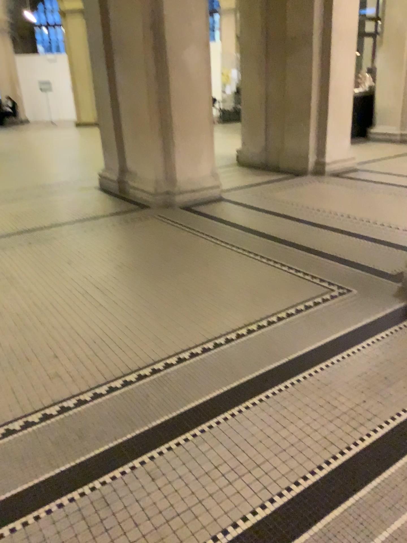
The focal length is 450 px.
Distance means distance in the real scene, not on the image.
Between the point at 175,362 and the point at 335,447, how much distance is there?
3.01ft

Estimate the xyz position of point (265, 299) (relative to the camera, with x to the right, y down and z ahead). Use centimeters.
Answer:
(41, 22, 298)

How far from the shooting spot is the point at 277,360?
2324 mm

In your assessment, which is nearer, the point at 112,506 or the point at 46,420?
the point at 112,506

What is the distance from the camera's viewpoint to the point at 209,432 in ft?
6.10

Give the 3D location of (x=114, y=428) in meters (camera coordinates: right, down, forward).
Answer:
(-0.38, 0.69, 1.91)

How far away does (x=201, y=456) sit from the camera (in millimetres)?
1742

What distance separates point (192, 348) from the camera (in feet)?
8.16

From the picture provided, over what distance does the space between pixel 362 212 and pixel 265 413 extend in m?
3.37

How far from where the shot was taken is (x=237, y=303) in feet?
9.66

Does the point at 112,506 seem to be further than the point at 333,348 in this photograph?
No

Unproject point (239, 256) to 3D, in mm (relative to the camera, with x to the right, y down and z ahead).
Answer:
(308, -74, 3742)

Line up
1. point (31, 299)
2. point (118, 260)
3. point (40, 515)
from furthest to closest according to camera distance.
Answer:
1. point (118, 260)
2. point (31, 299)
3. point (40, 515)

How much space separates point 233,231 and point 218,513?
3.11 m

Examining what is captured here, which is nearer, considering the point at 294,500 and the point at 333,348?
the point at 294,500

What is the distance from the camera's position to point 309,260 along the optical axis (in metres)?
3.58

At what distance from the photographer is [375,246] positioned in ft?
12.6

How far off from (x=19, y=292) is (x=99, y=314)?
789 millimetres

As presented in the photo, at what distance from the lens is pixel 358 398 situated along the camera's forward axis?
2.01 meters

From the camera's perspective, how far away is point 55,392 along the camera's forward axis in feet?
7.09

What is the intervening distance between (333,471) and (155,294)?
179cm

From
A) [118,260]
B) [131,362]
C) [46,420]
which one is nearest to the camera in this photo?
[46,420]

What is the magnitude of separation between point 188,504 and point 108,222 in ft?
12.0
